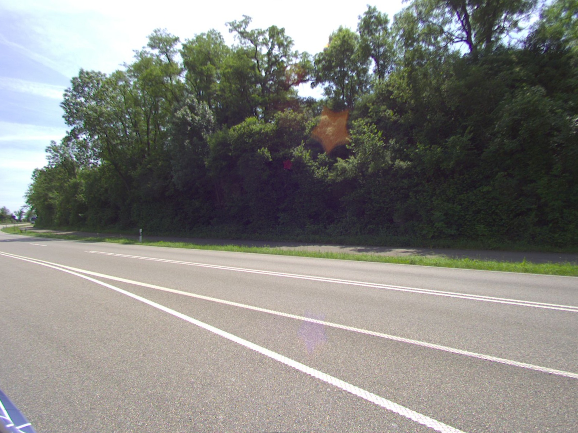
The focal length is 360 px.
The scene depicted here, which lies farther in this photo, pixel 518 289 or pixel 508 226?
pixel 508 226

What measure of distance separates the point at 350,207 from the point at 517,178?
10.2m

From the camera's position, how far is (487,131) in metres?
18.4

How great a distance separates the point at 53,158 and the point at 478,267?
67.9 meters

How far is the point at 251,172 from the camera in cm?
2701

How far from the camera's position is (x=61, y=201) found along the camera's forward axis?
64.8m

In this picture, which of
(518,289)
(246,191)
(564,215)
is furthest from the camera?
(246,191)

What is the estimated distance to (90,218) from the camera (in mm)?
51215

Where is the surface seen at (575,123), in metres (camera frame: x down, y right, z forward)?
(-3.80, 11.97, 15.38)

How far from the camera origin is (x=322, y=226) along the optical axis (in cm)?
2387

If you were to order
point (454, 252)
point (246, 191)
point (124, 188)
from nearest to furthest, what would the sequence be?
point (454, 252)
point (246, 191)
point (124, 188)

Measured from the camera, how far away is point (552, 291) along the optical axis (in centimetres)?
701

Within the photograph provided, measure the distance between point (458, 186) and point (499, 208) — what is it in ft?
6.93

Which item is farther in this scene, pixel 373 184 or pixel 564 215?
pixel 373 184

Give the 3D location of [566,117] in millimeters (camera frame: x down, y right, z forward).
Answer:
(-3998, 11469, 15170)

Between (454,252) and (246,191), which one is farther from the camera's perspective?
(246,191)

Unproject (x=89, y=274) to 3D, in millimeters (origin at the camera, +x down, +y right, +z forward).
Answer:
(1637, -5780, 10320)

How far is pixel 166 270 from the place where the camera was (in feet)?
36.2

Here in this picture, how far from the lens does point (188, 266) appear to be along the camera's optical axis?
12123 mm

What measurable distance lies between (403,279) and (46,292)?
320 inches

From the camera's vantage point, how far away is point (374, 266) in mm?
11308

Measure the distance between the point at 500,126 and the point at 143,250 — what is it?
1868cm

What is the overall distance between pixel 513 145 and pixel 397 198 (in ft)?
20.6
